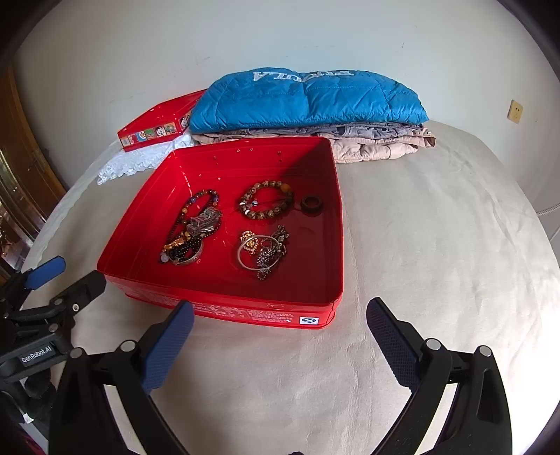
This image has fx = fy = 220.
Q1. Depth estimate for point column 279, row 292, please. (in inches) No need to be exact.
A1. 8 in

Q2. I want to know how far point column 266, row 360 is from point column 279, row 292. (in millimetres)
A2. 70 mm

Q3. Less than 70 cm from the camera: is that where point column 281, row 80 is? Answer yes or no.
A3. yes

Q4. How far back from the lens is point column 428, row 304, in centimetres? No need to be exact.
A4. 18 cm

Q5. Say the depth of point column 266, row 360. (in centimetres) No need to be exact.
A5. 17 cm

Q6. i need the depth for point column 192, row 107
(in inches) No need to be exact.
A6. 18 in

